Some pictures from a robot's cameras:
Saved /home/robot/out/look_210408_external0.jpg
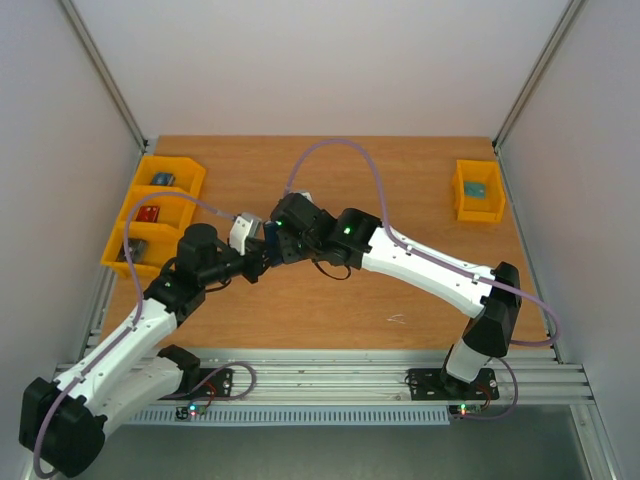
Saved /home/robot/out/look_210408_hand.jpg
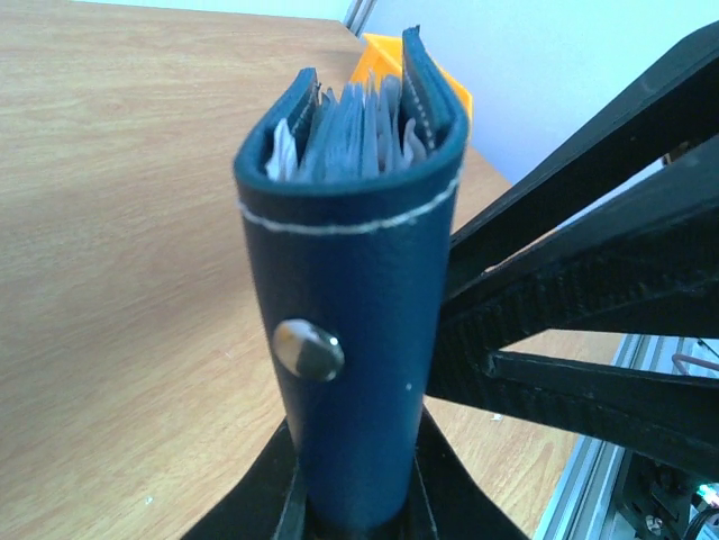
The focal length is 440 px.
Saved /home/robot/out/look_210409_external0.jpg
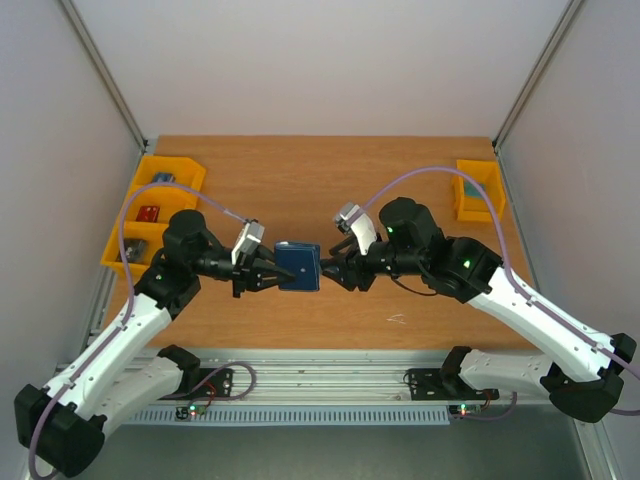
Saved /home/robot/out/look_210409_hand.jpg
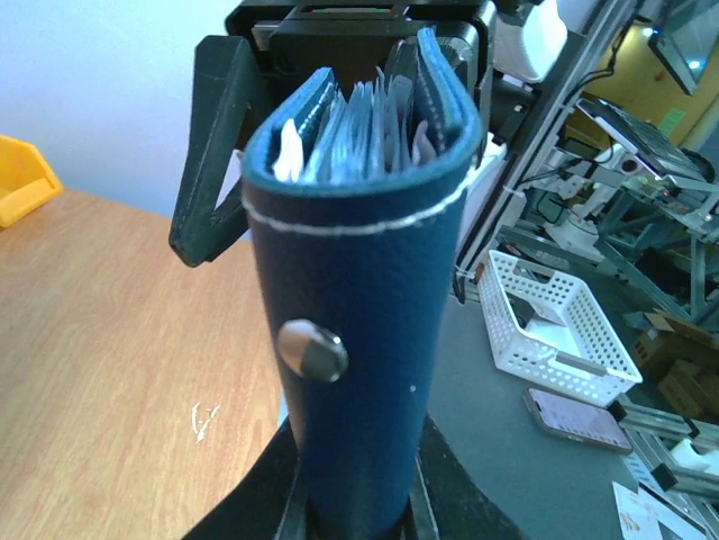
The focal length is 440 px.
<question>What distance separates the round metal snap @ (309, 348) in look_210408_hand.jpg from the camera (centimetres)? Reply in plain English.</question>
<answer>Its depth is about 4.6 centimeters.</answer>
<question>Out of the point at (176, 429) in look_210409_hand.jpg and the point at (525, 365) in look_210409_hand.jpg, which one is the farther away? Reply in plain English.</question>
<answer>The point at (525, 365) in look_210409_hand.jpg, it's more distant.</answer>
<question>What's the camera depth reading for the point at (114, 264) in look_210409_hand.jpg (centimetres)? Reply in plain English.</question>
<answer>It's 56.7 centimeters away.</answer>
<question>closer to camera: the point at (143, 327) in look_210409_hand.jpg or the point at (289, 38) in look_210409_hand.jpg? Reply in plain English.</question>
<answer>The point at (289, 38) in look_210409_hand.jpg is nearer.</answer>
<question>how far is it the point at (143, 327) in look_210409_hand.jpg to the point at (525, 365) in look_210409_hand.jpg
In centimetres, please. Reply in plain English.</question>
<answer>Somewhere around 54.2 centimeters.</answer>
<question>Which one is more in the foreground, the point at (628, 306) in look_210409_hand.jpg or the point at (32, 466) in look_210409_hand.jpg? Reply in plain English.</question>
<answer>It looks like the point at (32, 466) in look_210409_hand.jpg is nearer.</answer>
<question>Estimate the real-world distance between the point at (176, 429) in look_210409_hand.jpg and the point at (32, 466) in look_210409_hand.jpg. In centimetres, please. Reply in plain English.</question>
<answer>Approximately 11.1 centimeters.</answer>
